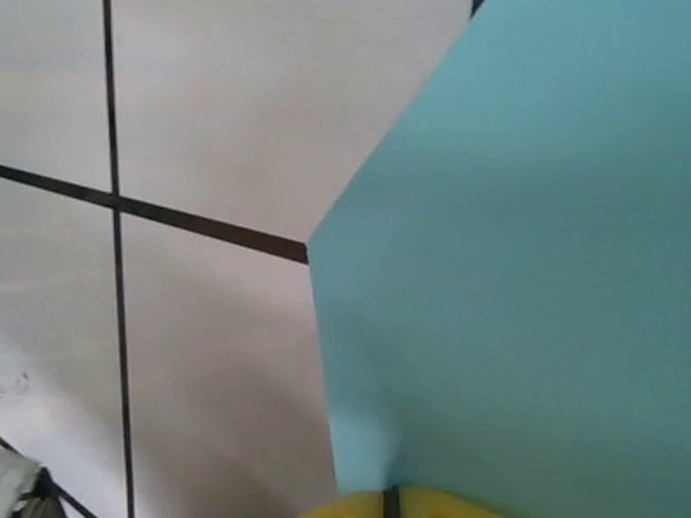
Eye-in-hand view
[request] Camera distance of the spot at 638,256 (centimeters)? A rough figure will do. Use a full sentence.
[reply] In camera coordinates, the spot at 638,256 has a depth of 7 centimeters.
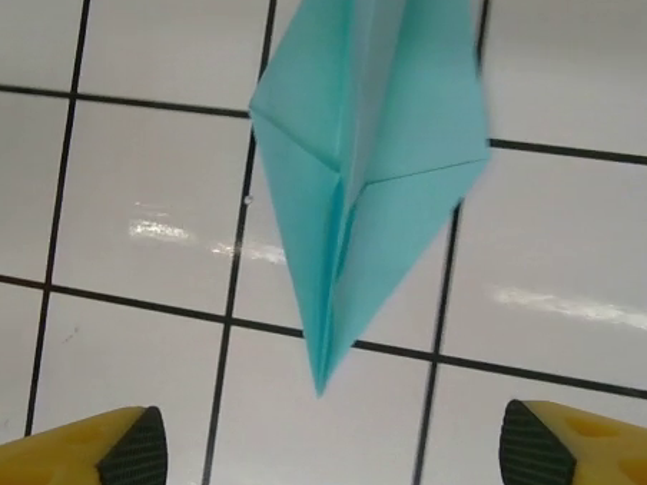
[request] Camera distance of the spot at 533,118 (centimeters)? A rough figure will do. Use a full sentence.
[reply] In camera coordinates, the spot at 533,118 has a depth of 25 centimeters.
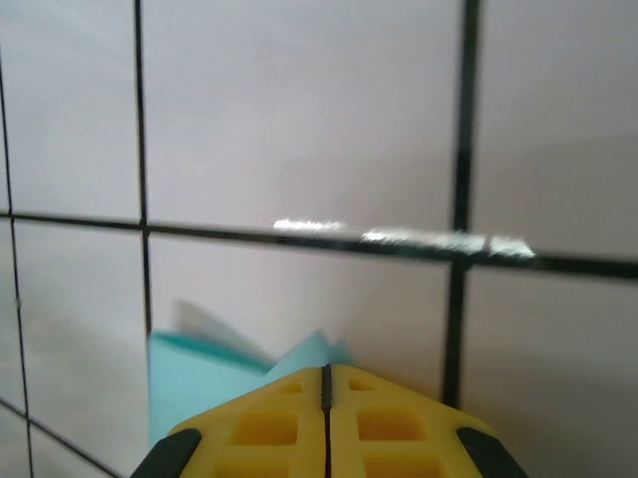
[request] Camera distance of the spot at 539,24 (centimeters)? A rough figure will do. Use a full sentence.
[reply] In camera coordinates, the spot at 539,24 has a depth of 7 centimeters.
